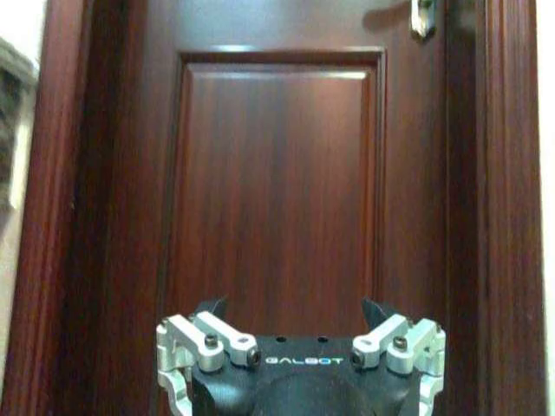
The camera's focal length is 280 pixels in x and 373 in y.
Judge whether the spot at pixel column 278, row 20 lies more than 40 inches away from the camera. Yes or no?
No.

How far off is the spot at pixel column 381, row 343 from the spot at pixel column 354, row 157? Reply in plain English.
About 17.8 inches apart.

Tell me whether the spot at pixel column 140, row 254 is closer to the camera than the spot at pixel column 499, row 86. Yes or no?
No.

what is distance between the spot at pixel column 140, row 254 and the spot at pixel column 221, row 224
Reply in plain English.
My estimate is 6.7 inches.

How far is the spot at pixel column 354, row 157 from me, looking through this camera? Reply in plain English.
Close to 21.7 inches.

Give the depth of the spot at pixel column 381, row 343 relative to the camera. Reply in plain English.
I'd estimate 5.0 inches.

